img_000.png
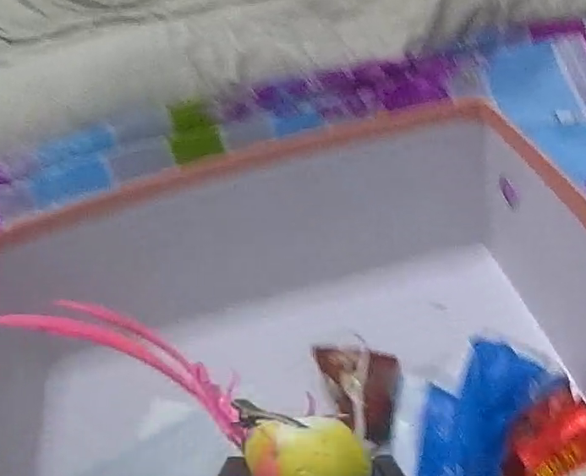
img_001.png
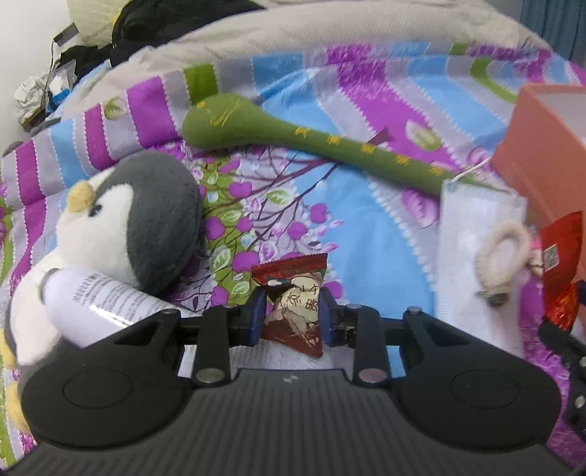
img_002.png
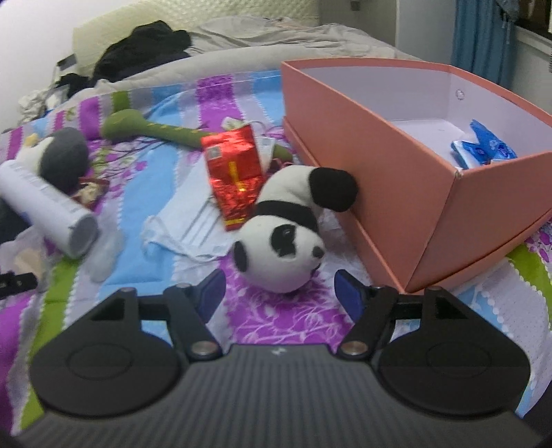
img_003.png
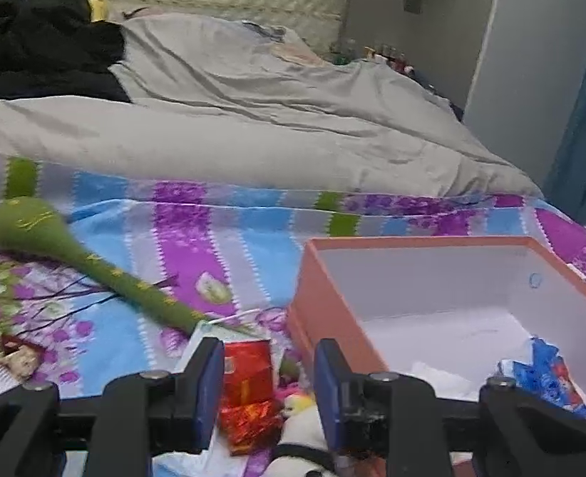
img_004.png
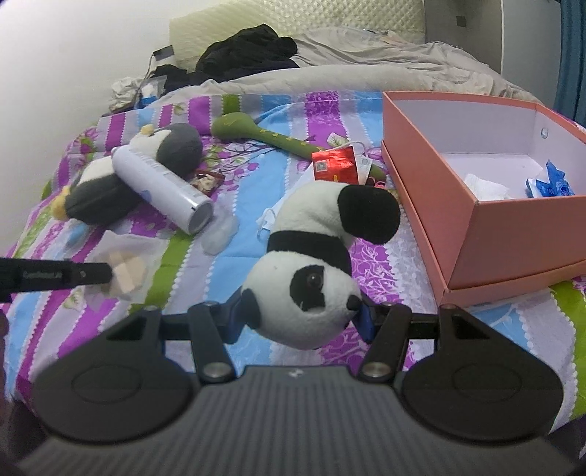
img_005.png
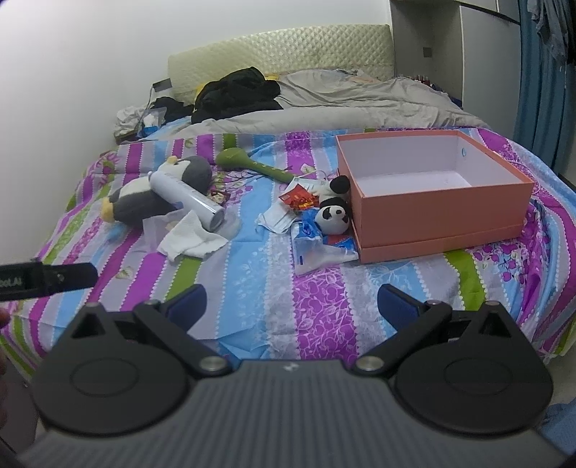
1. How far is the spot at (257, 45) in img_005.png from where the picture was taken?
1728 millimeters.
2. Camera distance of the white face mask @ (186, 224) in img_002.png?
Close to 245 millimeters.
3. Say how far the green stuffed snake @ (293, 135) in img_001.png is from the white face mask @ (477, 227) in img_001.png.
They're about 213 millimeters apart.
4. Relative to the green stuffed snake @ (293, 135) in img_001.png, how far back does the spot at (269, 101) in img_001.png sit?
Roughly 56 millimeters farther from the camera.
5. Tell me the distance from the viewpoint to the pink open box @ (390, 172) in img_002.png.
It's about 134 millimeters away.
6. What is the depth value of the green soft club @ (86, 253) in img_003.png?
The green soft club @ (86, 253) in img_003.png sits about 598 millimeters away.
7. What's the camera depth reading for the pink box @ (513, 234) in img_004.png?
157 millimeters.
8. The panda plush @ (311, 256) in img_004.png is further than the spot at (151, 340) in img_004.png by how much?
The panda plush @ (311, 256) in img_004.png is farther by 60 millimeters.
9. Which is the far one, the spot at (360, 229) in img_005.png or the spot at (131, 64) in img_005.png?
The spot at (131, 64) in img_005.png, I'd say.
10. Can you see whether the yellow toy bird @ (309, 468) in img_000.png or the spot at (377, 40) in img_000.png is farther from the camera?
That would be the spot at (377, 40) in img_000.png.
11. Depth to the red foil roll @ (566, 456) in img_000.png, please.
Approximately 264 millimeters.
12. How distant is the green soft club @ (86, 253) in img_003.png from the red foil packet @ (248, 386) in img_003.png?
My estimate is 269 millimeters.
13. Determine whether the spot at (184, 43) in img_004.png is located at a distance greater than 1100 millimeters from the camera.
yes
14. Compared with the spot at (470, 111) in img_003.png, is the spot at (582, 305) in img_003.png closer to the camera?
yes
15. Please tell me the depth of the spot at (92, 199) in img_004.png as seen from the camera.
It's about 356 millimeters away.
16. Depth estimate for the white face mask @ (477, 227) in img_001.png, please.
The camera is 214 millimeters from the white face mask @ (477, 227) in img_001.png.
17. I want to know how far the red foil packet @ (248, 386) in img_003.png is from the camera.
Its depth is about 465 millimeters.
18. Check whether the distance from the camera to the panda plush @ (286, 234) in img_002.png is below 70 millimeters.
no
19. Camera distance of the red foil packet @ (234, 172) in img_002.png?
252 millimeters, roughly.
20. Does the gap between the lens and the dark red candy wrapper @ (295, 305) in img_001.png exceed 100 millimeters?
yes
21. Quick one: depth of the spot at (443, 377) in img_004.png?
Estimated at 48 millimeters.
